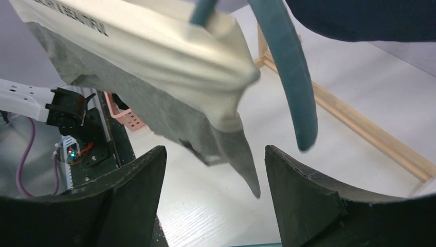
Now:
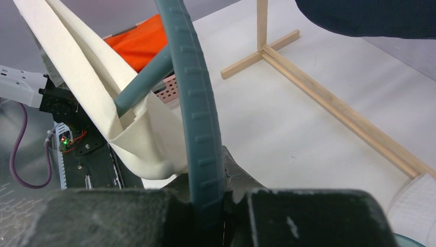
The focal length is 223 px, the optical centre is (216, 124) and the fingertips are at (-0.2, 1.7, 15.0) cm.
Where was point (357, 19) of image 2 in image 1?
[353, 24]
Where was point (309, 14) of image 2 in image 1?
[305, 21]
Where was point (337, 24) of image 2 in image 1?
[333, 30]
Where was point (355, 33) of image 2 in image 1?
[352, 38]
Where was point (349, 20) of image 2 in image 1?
[344, 25]
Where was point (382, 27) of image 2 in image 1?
[379, 31]
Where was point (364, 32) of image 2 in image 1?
[361, 37]
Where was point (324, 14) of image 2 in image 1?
[319, 20]
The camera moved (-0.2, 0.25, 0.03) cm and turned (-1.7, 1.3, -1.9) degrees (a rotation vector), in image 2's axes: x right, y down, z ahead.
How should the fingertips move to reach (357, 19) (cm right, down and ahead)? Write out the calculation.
In image 1: (353, 24)
Lens distortion: small
Corrected for the turn = (353, 24) rotated by (1.7, -1.3, 1.9) degrees = (351, 22)
Parallax in x = 351 - 357 = -6 px, too small to triangulate
Depth by eye: about 25.3 cm
Right of the camera: about 16.2 cm
Down from the camera: about -12.0 cm
Offset = (right, down, depth) - fingertips = (16.2, -12.0, 25.3) - (-0.2, 1.7, 15.0) = (16.4, -13.7, 10.3) cm
Is that point where the fingertips would close? no
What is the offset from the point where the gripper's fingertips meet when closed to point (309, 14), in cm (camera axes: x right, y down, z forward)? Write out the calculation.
In image 1: (305, 21)
Lens distortion: small
Corrected for the turn = (305, 21) rotated by (1.7, -1.3, 1.9) degrees = (304, 17)
Parallax in x = 304 - 309 = -5 px, too small to triangulate
Depth by eye: about 25.7 cm
Right of the camera = (x - centre x) * depth / focal length = (309 - 216) * 25.7 / 223 = 10.7 cm
Down from the camera = (y - centre y) * depth / focal length = (14 - 124) * 25.7 / 223 = -12.7 cm
Offset = (right, down, depth) - fingertips = (10.7, -12.7, 25.7) - (-0.2, 1.7, 15.0) = (10.9, -14.4, 10.7) cm
Is that point where the fingertips would close? no
